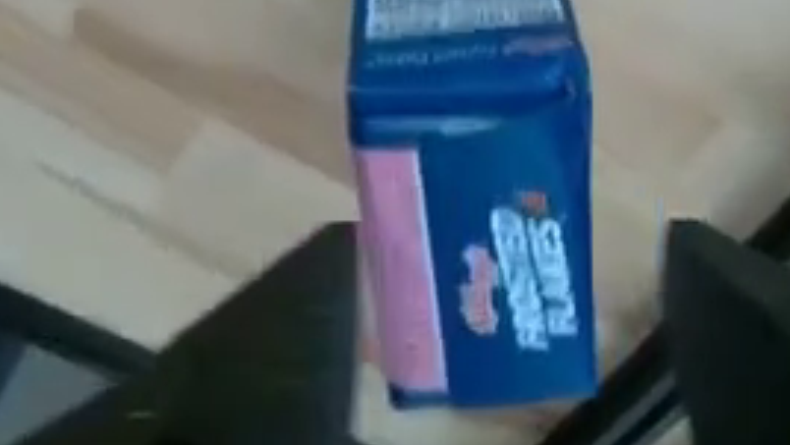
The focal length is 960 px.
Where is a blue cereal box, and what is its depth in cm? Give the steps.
Location: (467, 81)
Edges: (352, 141), (588, 138)
Size in pixels = √((588 − 352)² + (141 − 138)²) = 236 px
Real size ≈ 3.9 cm
Distance from the camera = focal length × real size ÷ size in pixels = 960 × 3.9 ÷ 236 = 15.9 cm
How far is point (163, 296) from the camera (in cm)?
32.8
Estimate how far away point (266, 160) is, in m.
0.302
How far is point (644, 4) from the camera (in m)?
0.277
